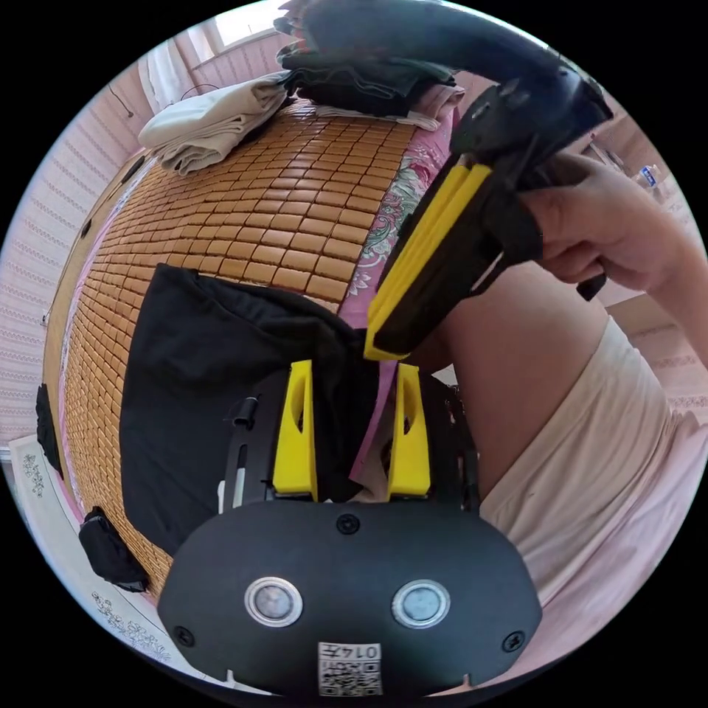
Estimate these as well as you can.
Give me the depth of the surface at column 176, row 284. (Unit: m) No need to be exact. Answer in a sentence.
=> The estimated depth of the surface at column 176, row 284 from the camera is 0.24 m.
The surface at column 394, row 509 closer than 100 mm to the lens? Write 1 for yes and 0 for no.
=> 1
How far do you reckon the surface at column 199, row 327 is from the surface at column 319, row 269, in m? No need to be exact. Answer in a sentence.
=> A straight line from the surface at column 199, row 327 to the surface at column 319, row 269 would be 0.18 m long.
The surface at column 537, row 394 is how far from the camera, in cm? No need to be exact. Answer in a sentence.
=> The distance between the lens and the surface at column 537, row 394 is 16 cm.
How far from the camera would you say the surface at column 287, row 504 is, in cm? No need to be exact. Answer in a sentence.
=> The range from the camera to the surface at column 287, row 504 is 5 cm.
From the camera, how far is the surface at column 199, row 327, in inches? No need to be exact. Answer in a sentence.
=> Seen from the camera, the surface at column 199, row 327 lies at a depth of 9 in.
